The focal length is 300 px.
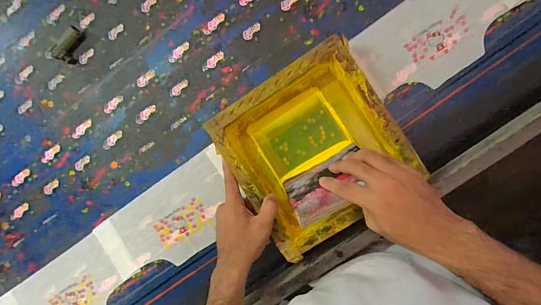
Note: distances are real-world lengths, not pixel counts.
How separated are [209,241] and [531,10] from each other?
2.012ft

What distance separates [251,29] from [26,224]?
54.5 cm

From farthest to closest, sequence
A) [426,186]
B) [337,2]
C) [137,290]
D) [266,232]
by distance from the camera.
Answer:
[137,290] > [337,2] > [266,232] > [426,186]

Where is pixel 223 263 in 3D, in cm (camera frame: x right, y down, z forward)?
(-6.6, 15.7, 42.8)

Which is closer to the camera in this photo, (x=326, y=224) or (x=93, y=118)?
(x=326, y=224)

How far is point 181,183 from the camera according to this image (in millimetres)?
515

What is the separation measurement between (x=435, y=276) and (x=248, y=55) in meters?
0.41

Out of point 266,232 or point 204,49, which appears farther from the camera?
point 204,49

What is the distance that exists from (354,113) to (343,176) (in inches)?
4.65

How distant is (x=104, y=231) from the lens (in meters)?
0.53

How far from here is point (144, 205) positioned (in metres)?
0.52

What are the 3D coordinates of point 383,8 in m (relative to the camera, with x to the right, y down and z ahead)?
(0.176, -0.224, 0.469)

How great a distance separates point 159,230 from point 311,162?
282 mm

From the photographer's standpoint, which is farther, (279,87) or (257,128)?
(257,128)

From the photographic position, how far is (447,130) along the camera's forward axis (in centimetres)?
46.3

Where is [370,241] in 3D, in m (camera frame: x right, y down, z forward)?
(0.167, 0.148, 0.501)

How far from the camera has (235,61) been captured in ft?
1.64

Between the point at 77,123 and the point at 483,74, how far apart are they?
68.1 cm

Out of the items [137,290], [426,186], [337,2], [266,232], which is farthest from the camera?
[137,290]

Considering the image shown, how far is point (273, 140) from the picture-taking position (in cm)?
48.6

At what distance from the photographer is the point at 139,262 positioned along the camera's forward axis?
1.717 feet

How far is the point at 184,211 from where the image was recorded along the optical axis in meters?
0.51

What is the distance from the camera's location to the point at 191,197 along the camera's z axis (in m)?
0.51
